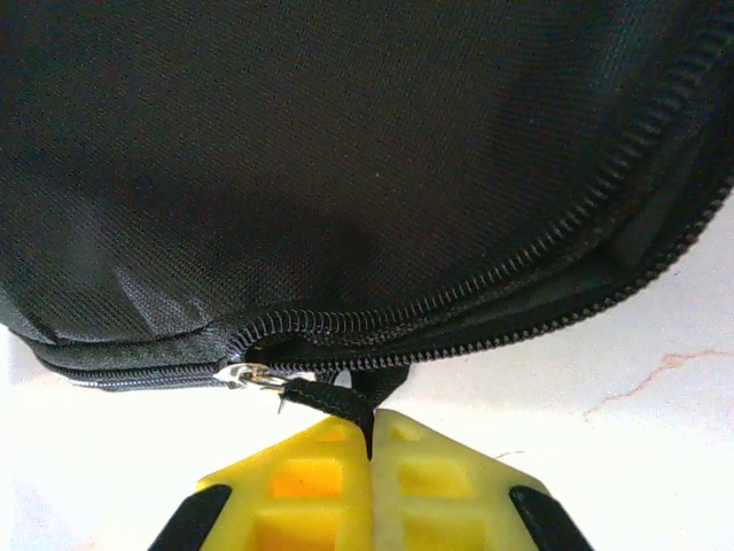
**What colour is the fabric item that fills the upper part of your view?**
The fabric item is black.

**the black zipper pull strap at pixel (333, 400) or the silver slider at pixel (243, 374) nearer to camera
Use a full sentence.**
The nearer to the camera, of the black zipper pull strap at pixel (333, 400) and the silver slider at pixel (243, 374), is the black zipper pull strap.

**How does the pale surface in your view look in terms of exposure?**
Very bright, partly overexposed

**Find the depth of the point at (357, 346). Measure in meters. Use a full sentence.**
From the lens, the point at (357, 346) is about 0.124 metres away.

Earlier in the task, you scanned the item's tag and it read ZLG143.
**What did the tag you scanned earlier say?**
ZLG143

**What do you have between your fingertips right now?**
A zipper's pull strap

**Say how far the black zipper pull strap at pixel (333, 400) is from the silver slider at pixel (243, 374). Measure in meters. Reply in plain English.**
Straight-line distance, the black zipper pull strap at pixel (333, 400) to the silver slider at pixel (243, 374): 0.049 metres.

**Which is nearer to the camera, would you say: the point at (710, 388) or the point at (412, 487)? Use a full sentence.**
Weighing the point at (710, 388) against the point at (412, 487) for camera distance, the nearer is the point at (412, 487).

